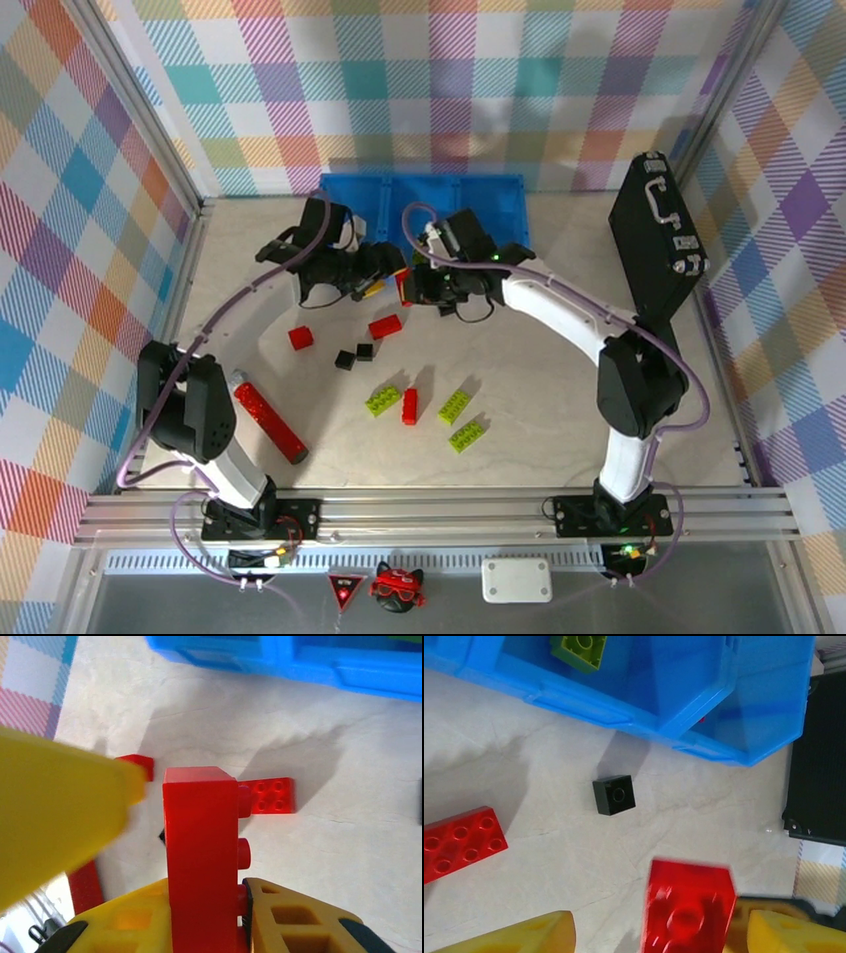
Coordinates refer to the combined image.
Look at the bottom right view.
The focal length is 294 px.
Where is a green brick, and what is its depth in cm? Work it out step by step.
Pixel: (579, 649)
Endpoints: (553, 655), (602, 655)
Span in pixels = 602 - 553 = 49 px
Actual span ≈ 3.6 cm
Depth = focal length · actual span / span in pixels = 294 · 3.6 / 49 = 21.6 cm
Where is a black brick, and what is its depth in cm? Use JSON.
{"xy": [614, 794], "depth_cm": 26.7}
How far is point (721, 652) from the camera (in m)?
0.211
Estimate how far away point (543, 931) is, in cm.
7.5
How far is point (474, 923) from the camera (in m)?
0.219
